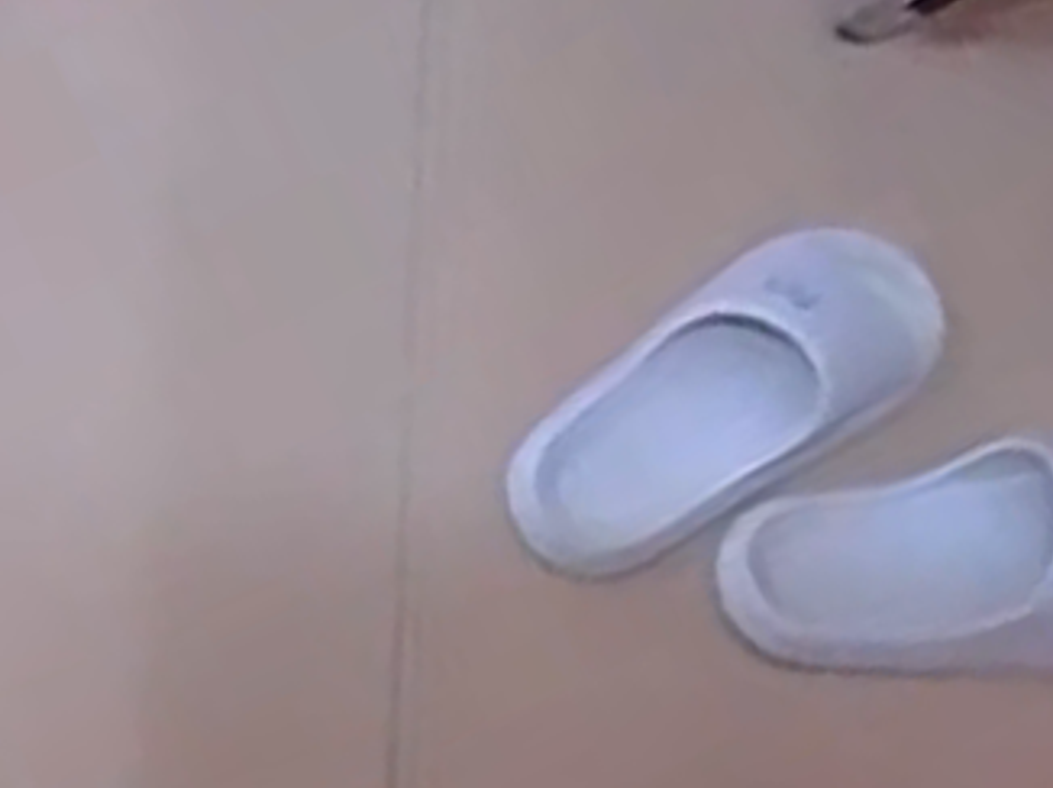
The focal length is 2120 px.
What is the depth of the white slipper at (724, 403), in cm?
98.7
